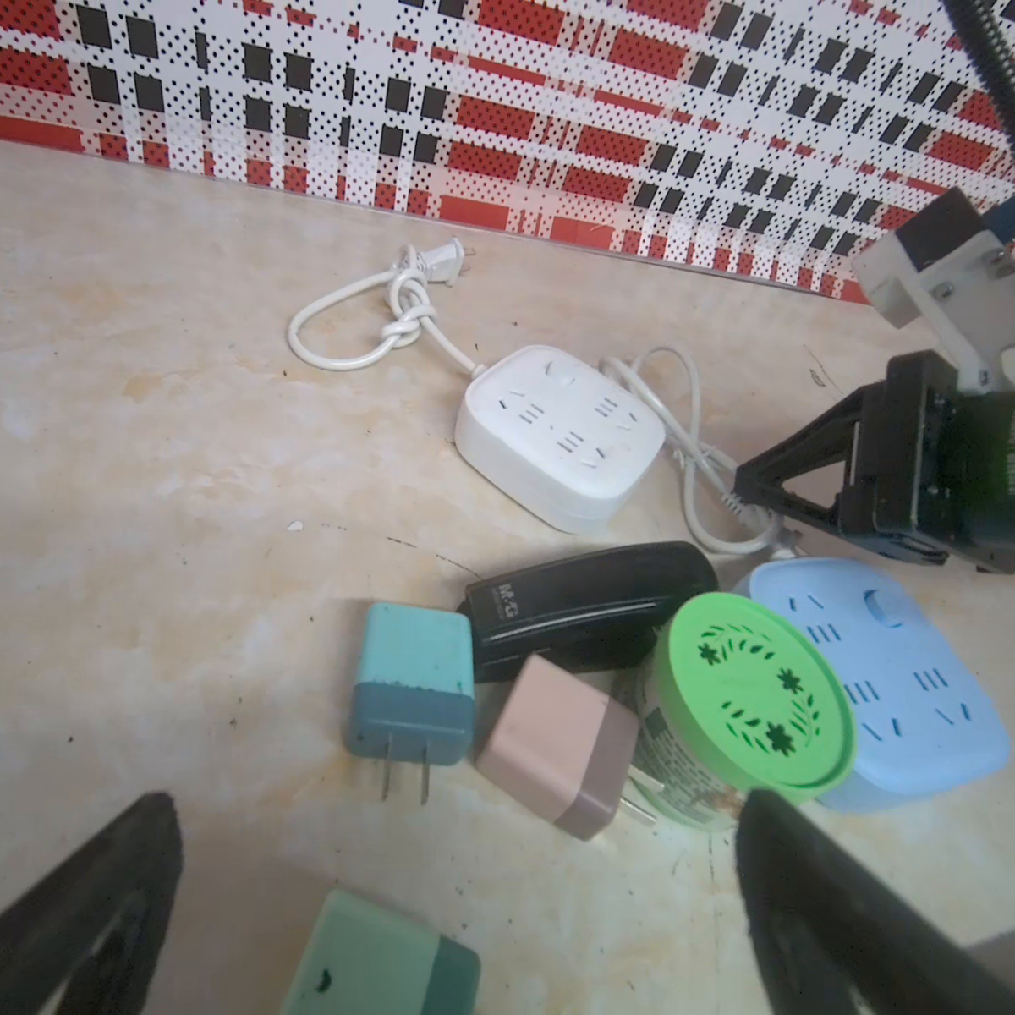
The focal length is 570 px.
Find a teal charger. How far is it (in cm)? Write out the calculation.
Position in the image: (414, 682)
Opposite edges: (352, 695), (473, 713)
Size in the image = √((473 − 352)² + (713 − 695)²) = 122 px
True size ≈ 4.1 cm
Depth = focal length × true size / size in the image = 570 × 4.1 / 122 = 19.2 cm
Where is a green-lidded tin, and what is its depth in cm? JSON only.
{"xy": [741, 703], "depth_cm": 19.2}
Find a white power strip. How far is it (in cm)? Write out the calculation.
Position in the image: (560, 435)
Opposite edges: (475, 379), (633, 489)
Size in the image = √((633 − 475)² + (489 − 379)²) = 193 px
True size ≈ 9.6 cm
Depth = focal length × true size / size in the image = 570 × 9.6 / 193 = 28.4 cm
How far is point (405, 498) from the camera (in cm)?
28.0
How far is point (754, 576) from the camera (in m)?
0.256
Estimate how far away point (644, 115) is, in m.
0.514
